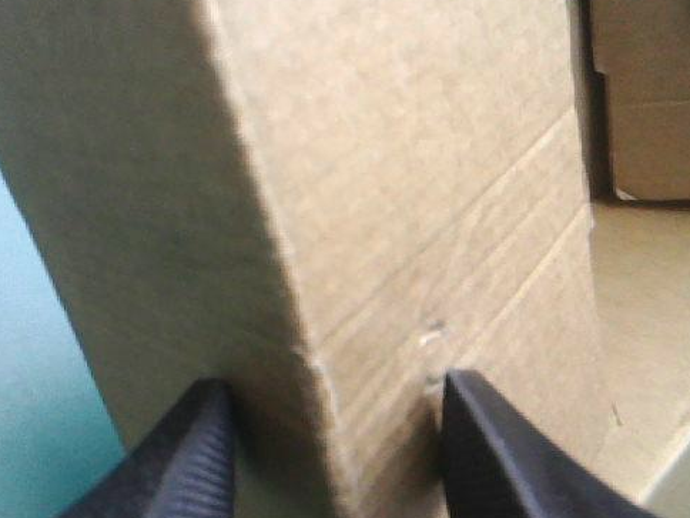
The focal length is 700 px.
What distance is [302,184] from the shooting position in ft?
0.308

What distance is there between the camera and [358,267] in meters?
0.105

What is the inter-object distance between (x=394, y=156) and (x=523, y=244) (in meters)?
0.053

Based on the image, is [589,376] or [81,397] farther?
[81,397]

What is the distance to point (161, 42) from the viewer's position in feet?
0.284

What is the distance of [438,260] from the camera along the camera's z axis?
0.406ft

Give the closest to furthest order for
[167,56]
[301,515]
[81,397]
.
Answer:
[167,56], [301,515], [81,397]

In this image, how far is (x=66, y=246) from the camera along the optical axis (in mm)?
143

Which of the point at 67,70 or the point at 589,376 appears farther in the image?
the point at 589,376

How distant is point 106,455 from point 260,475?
27.7cm

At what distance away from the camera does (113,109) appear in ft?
0.335

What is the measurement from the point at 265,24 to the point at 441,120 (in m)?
0.044

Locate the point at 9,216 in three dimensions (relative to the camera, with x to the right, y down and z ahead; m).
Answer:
(-0.195, -0.025, 0.408)

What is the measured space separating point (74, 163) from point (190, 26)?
5.0 cm

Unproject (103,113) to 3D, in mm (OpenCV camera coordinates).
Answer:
(-36, -22, 105)

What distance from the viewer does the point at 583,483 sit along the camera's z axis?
0.083 metres

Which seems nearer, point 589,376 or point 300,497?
point 300,497

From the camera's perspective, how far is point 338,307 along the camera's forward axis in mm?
102

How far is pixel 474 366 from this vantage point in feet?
0.449

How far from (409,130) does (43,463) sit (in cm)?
31.9

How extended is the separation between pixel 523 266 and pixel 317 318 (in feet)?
0.229

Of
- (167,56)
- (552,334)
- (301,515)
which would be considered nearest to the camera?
(167,56)

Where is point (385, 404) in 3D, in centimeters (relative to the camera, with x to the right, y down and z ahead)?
(0.6, 2.3, 11.3)
